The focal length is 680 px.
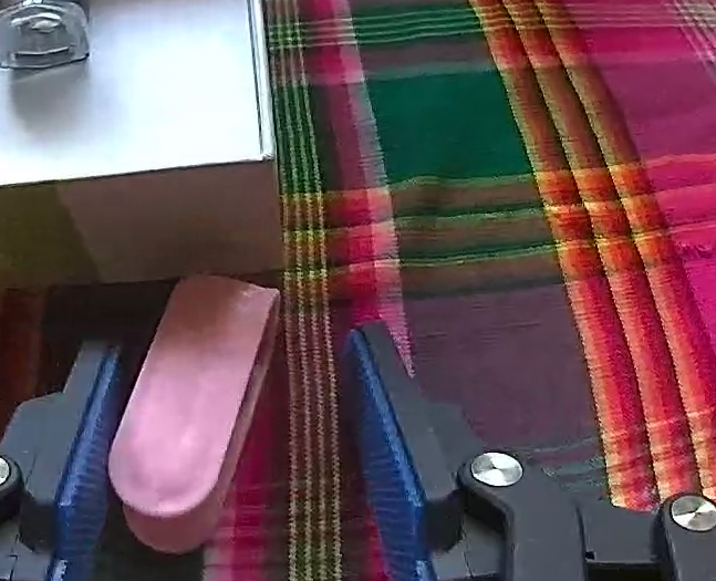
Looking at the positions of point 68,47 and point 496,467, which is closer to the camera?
point 496,467

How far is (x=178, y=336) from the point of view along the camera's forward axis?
0.379 feet

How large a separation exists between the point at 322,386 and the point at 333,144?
0.199 feet

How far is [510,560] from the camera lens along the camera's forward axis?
2.89 inches

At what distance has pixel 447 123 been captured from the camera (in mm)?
164

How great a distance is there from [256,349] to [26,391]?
0.167ft

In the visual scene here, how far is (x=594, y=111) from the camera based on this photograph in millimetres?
168

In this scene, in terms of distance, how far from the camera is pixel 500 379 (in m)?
0.133

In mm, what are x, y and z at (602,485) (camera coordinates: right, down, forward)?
(48, 39, 123)

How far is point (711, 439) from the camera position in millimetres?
127

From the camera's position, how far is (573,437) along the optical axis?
0.128 m

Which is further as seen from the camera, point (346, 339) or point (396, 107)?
point (396, 107)

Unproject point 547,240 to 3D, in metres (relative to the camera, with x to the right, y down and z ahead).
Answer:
(0.043, -0.010, 0.149)

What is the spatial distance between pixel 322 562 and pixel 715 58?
178 millimetres

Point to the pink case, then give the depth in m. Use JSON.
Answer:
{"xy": [195, 412], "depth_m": 0.108}

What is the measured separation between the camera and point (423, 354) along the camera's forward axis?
0.135 meters

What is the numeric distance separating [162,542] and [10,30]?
0.135m

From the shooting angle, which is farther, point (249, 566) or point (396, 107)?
point (396, 107)
